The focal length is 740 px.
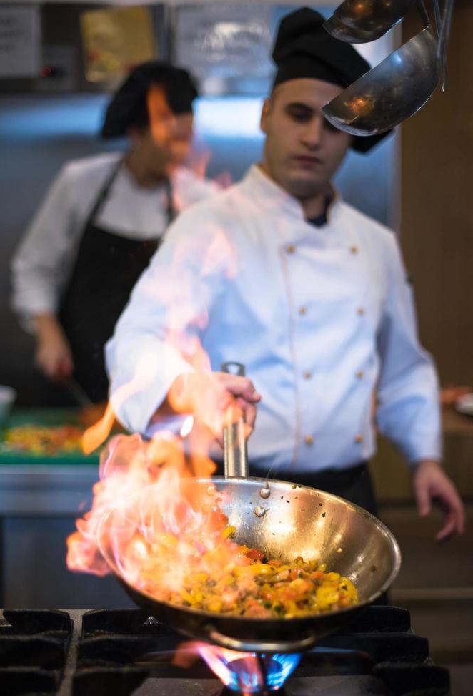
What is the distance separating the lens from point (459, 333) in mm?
3042

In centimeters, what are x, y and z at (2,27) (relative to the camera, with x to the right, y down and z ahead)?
(-74, -101, 234)

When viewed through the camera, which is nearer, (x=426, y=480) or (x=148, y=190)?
(x=426, y=480)

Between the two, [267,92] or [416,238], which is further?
[416,238]

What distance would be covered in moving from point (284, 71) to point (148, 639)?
1086mm

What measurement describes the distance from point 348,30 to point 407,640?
843 mm

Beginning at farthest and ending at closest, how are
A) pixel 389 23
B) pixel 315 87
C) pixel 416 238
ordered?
pixel 416 238 > pixel 315 87 > pixel 389 23

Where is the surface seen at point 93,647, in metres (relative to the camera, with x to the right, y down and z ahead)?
(-0.19, 0.39, 0.97)

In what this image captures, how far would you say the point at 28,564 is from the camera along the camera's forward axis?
2118 mm

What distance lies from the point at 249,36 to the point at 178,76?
1.06 feet

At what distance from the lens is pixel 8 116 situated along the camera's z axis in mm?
2645

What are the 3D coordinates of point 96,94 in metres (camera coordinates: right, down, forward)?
(-0.45, -0.81, 2.37)

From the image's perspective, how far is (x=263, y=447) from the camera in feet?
5.05

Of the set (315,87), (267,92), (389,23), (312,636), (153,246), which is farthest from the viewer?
(267,92)

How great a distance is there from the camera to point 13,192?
2.88m

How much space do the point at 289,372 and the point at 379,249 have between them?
16.8 inches

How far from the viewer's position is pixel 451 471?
2.49 meters

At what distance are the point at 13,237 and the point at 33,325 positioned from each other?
51 cm

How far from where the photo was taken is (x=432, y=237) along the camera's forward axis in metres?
2.98

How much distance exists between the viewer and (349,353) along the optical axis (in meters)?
1.63

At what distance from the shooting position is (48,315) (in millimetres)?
2500

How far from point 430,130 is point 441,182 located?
0.68ft
